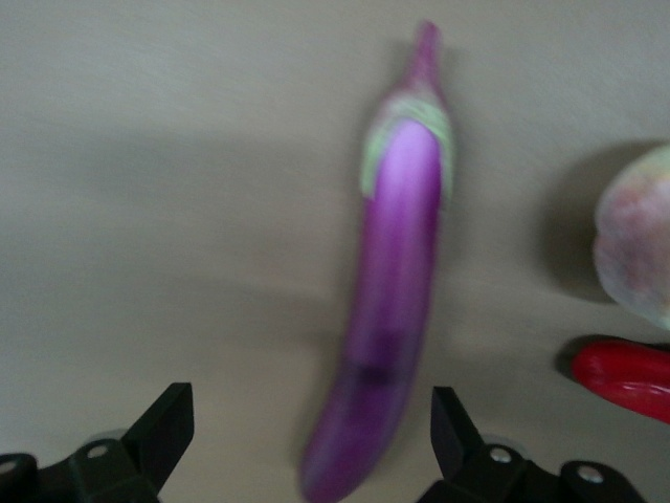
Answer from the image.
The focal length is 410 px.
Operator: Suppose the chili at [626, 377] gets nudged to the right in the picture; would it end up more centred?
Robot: no
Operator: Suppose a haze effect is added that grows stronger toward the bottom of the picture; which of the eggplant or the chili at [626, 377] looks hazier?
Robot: the chili
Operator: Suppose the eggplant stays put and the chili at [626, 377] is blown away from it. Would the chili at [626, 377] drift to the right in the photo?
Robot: yes
